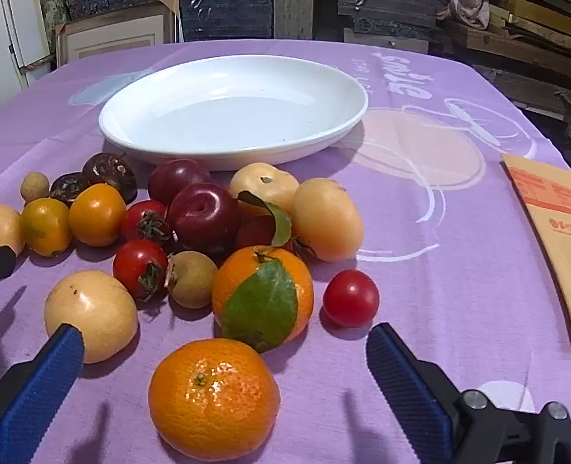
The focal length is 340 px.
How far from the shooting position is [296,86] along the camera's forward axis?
37.1 cm

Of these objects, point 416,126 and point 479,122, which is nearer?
point 416,126

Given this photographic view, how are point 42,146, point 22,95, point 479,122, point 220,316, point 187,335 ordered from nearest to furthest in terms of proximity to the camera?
point 220,316 < point 187,335 < point 42,146 < point 479,122 < point 22,95

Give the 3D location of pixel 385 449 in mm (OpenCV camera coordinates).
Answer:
(46, 90, 119)

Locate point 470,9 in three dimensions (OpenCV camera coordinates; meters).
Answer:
(0.826, -0.906, 1.058)

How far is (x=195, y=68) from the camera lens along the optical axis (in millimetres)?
380

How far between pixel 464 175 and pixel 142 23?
4.585 ft

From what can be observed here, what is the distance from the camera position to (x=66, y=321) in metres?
0.120

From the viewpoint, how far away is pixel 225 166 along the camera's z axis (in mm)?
225

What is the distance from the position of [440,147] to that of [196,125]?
23.8cm

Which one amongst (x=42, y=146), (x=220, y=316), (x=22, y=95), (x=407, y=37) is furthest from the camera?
(x=407, y=37)

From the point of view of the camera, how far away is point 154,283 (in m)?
0.154

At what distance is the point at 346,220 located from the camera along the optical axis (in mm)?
168

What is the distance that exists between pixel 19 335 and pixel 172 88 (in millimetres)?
320

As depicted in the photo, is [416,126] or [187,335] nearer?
[187,335]

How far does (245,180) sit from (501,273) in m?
0.176

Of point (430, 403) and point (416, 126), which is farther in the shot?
point (416, 126)

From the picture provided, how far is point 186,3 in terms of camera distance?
3.829 feet

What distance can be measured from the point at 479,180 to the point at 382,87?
21.8 centimetres

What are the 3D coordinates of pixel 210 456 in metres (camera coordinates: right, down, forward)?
(-0.022, 0.077, 0.097)

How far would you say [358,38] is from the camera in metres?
1.171

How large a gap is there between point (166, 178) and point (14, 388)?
15.8 centimetres

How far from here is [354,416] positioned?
5.15 inches
